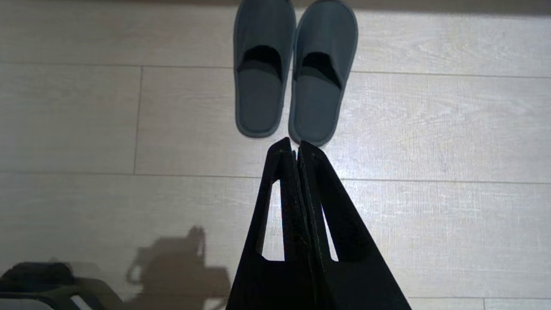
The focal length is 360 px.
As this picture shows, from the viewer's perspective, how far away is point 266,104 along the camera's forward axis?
0.621 m

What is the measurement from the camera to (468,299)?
591 millimetres

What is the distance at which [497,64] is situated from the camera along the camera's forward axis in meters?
0.658

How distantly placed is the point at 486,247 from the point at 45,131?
0.780 meters

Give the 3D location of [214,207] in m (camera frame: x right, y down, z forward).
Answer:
(-0.103, 0.088, 0.599)

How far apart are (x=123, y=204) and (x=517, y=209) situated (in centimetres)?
67.2

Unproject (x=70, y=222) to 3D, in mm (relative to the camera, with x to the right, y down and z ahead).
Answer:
(-342, 112, 584)

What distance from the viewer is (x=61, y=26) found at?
0.639m

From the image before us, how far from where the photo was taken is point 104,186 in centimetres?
59.7

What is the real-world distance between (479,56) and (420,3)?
14.5 cm

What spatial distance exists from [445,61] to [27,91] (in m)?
0.748

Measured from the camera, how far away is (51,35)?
63.6cm

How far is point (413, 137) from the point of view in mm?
632

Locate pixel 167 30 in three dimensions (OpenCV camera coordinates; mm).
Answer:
(-196, -226, 647)

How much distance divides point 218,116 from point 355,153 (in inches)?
9.71

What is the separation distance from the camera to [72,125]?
61.2 cm

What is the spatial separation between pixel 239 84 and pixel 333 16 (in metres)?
0.201

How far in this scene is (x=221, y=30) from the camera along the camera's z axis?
0.651 metres
